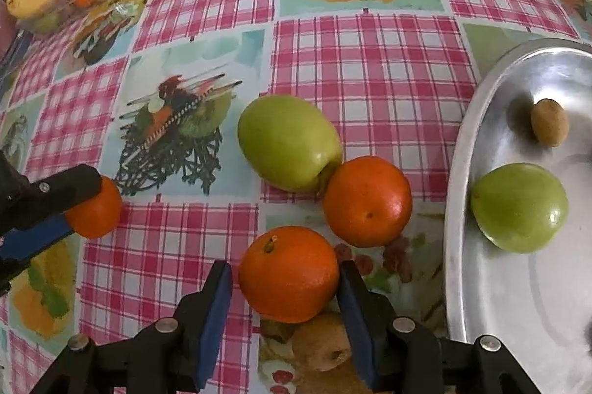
### Does the steel tray at (463, 159) come after or before the image centre in a left-to-right scan?
Options: after | before
after

### If a horizontal line sweeps up the photo from its bottom edge, which would it touch first, the green apple at (288, 142) or the brown kiwi at (324, 339)?
Options: the brown kiwi | the green apple
the brown kiwi

### A crop window starts centred on the image; to move it farther from the steel tray at (463, 159), should it slide left or right?
Options: right | left
left

